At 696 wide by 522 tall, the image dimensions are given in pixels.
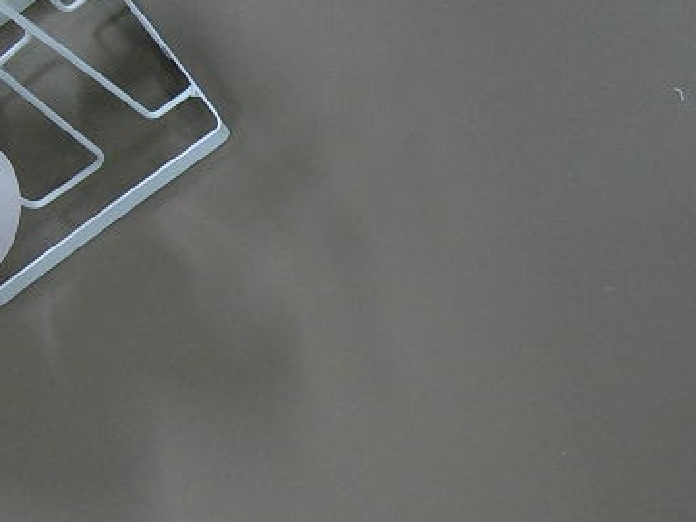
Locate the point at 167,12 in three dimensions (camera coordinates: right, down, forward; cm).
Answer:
(-9.4, -13.0, 48.9)

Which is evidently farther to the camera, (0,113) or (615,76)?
(0,113)

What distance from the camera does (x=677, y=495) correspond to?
389mm

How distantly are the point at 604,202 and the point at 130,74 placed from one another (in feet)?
0.820

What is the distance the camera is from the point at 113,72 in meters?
0.483

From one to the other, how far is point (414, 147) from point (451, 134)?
0.064 feet

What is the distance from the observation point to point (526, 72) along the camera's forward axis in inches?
17.71

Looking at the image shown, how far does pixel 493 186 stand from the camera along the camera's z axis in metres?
0.438

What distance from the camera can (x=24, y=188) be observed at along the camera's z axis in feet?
1.555

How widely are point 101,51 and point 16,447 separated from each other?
0.205 metres

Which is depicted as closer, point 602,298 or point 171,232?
point 602,298

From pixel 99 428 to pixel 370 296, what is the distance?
14.4 cm

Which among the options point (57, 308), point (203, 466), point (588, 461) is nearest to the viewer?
point (588, 461)

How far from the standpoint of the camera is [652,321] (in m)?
0.409

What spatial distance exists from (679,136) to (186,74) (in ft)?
0.807

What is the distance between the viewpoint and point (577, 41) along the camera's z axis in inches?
17.70

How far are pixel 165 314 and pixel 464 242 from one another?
15.0 centimetres

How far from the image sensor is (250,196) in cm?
45.6

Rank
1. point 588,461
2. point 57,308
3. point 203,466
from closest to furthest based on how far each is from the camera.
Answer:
point 588,461 < point 203,466 < point 57,308

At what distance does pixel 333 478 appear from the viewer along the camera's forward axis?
16.35 inches

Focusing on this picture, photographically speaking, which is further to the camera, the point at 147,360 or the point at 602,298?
the point at 147,360

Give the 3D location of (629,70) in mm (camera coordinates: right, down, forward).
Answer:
(140, -95, 442)

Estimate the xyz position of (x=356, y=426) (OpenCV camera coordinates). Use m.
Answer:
(0.004, 0.078, 0.420)
